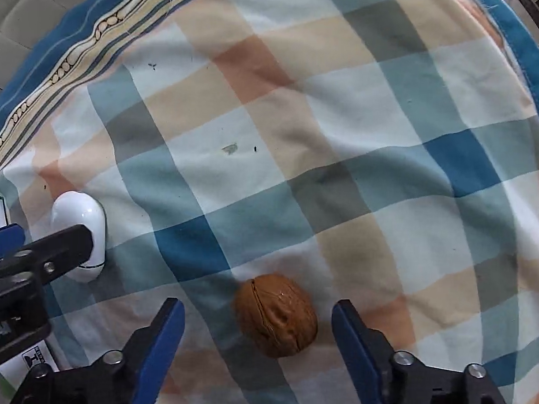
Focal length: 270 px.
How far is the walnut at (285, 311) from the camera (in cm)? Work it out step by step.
Real size: about 3.4 cm
Edges: (240, 330), (311, 301)
Size in pixels = sqrt((311 - 240)^2 + (330 - 301)^2) = 77 px
Depth = focal length * real size / size in pixels = 270 * 3.4 / 77 = 11.9 cm
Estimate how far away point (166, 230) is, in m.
0.133
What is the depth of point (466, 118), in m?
0.091
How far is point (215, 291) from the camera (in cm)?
13.4
